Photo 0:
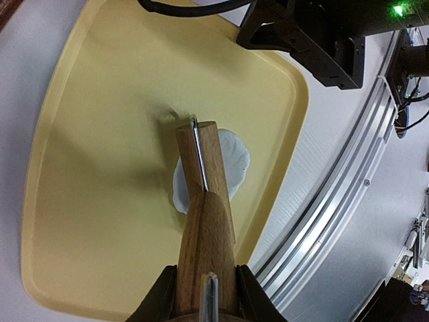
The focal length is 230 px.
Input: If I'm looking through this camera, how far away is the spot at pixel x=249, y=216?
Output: 9.2 inches
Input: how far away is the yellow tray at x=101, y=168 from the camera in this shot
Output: 6.8 inches
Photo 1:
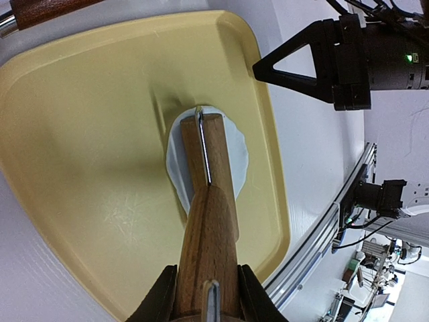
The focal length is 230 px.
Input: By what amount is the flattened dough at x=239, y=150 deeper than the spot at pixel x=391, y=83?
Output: 3.0 inches
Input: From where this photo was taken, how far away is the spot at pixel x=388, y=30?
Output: 4.5 inches
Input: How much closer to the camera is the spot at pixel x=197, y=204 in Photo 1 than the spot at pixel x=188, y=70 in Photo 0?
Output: 2.7 inches
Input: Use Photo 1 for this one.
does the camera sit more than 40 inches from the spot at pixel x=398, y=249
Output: yes
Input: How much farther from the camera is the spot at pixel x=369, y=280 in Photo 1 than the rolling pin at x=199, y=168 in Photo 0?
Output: 75.1 inches
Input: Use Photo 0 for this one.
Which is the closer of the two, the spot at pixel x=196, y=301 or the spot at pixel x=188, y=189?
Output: the spot at pixel x=196, y=301
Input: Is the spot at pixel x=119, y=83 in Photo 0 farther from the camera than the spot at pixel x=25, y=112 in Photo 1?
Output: yes
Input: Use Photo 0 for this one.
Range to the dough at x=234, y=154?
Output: 7.1 inches
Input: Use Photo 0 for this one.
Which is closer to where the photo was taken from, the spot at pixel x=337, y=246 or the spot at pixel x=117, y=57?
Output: the spot at pixel x=117, y=57
